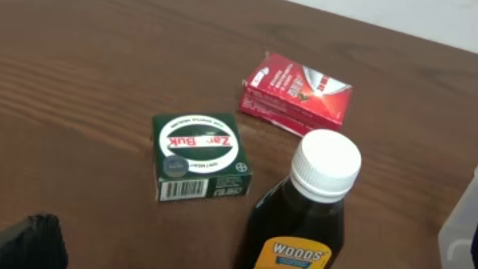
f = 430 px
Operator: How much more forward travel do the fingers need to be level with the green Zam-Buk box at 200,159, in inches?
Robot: 6.7 in
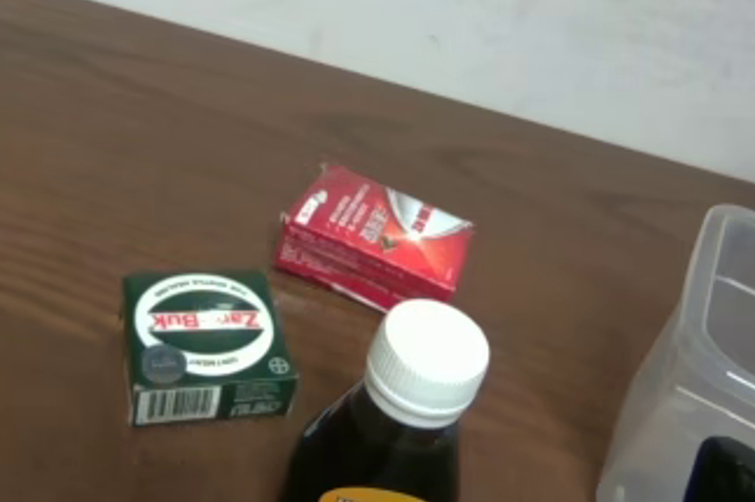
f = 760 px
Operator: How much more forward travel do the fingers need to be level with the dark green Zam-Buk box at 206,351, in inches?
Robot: 6.7 in
